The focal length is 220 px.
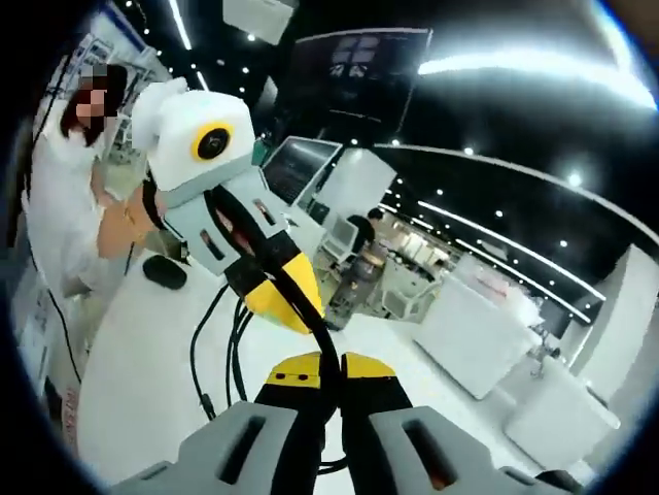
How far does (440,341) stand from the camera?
24.83 inches

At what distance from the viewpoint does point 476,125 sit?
212.7 centimetres

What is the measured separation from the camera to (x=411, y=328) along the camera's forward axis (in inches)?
33.36

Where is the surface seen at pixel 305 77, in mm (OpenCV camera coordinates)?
(-132, -634, 623)

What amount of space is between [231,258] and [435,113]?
3389 millimetres

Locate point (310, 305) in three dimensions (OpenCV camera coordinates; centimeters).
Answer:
(-1.9, 3.7, 13.5)

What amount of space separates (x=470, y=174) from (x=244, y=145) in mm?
4246

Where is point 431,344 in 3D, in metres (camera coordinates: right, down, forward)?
(0.315, 0.334, 0.652)

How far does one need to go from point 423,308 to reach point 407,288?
370mm

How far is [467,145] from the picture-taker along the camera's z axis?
2.638m

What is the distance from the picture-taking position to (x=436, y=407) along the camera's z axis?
0.375 metres

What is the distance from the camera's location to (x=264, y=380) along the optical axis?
0.272 metres

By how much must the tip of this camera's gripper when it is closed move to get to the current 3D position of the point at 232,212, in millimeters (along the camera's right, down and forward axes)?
(-92, -81, 19)

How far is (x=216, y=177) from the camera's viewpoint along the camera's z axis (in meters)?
0.130

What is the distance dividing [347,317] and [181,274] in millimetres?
389

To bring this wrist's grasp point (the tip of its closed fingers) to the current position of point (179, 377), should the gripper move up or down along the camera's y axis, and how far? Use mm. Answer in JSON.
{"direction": "down", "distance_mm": 109}

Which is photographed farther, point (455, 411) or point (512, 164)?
point (512, 164)

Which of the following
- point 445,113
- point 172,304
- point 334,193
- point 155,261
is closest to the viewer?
point 172,304

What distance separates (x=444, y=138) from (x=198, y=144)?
3.726 metres

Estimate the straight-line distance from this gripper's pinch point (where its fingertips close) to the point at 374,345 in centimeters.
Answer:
48.5

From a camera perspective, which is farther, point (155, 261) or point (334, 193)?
point (334, 193)

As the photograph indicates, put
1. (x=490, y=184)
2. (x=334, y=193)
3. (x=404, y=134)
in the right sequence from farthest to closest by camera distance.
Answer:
(x=334, y=193)
(x=404, y=134)
(x=490, y=184)

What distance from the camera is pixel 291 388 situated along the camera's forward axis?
0.069 meters

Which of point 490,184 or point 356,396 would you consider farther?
point 490,184

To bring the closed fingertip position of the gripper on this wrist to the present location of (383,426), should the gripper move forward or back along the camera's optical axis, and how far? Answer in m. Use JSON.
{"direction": "back", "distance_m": 0.081}

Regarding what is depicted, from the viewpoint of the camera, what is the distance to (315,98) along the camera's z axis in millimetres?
614

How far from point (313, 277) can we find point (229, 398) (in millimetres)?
218
